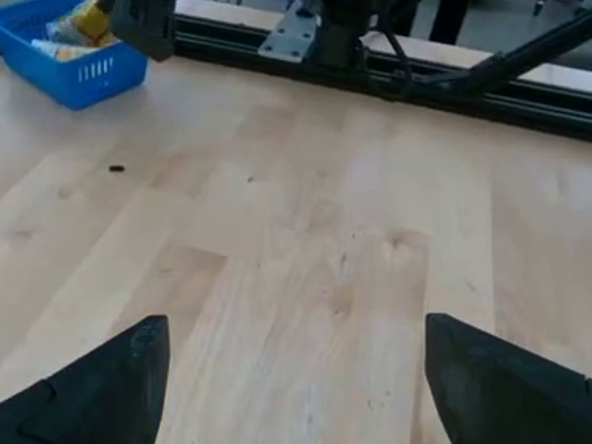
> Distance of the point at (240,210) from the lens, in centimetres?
39.6
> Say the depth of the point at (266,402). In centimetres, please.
28.1
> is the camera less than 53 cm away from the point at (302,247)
Yes
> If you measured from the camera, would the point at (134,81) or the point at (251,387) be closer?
point at (251,387)
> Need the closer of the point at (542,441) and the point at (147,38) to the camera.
point at (542,441)
